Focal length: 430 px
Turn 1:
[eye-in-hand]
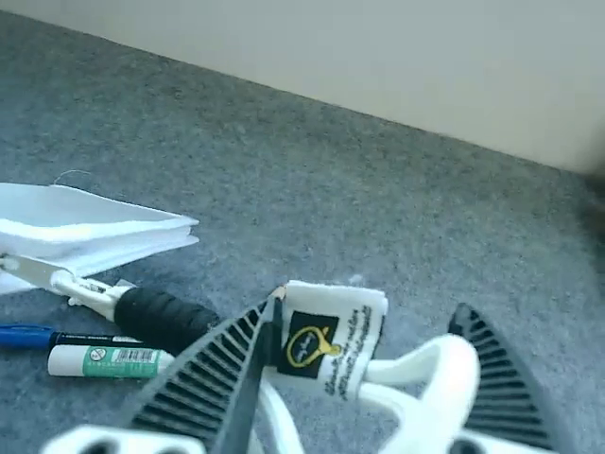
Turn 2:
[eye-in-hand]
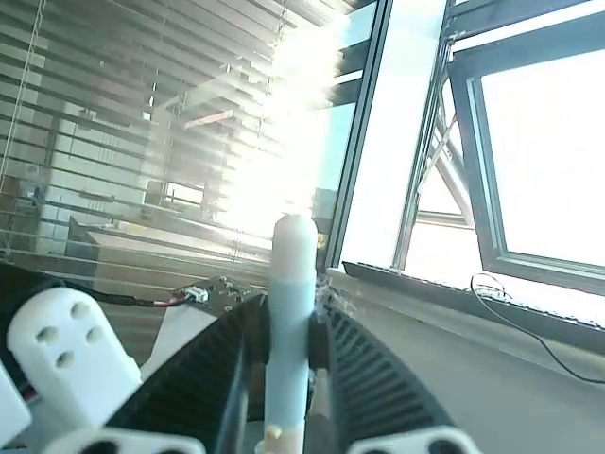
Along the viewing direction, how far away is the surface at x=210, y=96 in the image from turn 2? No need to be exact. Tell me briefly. The surface at x=210, y=96 in the image from turn 2 sits about 640 mm away.
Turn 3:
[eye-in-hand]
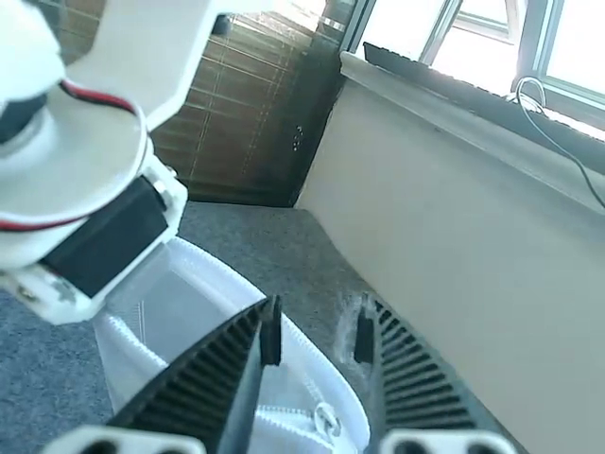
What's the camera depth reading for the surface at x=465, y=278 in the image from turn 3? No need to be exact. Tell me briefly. Roughly 482 mm from the viewpoint.
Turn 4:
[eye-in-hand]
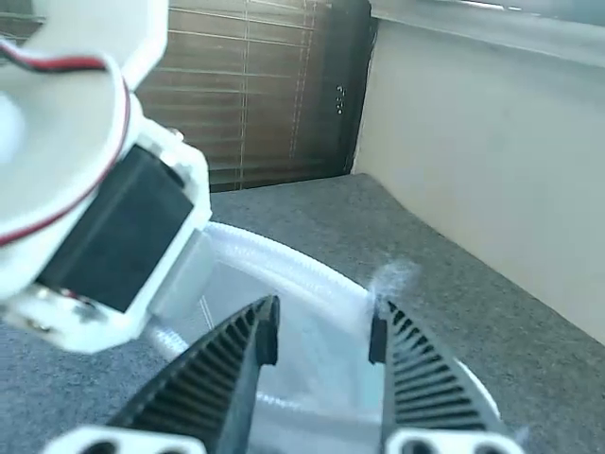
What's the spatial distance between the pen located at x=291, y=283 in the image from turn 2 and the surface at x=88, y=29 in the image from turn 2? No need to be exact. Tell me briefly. Best guess: 585 mm.
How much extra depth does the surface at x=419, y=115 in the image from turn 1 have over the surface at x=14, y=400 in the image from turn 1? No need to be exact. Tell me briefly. The surface at x=419, y=115 in the image from turn 1 is farther by 249 mm.
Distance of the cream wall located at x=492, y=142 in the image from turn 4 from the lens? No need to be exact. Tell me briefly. 470 mm.
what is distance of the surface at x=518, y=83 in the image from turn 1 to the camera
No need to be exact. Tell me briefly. Maybe 478 mm.
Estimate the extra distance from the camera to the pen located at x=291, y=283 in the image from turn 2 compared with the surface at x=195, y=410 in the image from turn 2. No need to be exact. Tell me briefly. I'd say 34 mm.
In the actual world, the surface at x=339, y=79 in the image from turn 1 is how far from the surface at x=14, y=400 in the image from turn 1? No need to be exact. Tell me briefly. Just about 421 mm.
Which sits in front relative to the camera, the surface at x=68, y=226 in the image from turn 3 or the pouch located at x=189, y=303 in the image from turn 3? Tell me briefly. The surface at x=68, y=226 in the image from turn 3, I think.
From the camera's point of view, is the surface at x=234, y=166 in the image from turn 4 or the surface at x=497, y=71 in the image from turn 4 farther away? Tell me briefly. The surface at x=234, y=166 in the image from turn 4 is the farther one.
